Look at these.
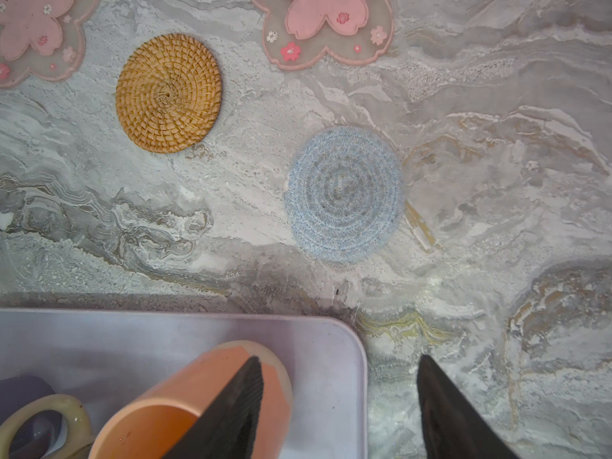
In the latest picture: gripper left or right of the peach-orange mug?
right
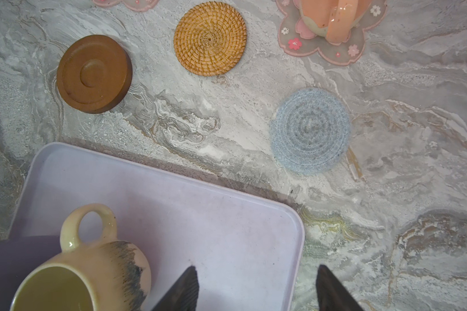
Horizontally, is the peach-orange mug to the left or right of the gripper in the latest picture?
right
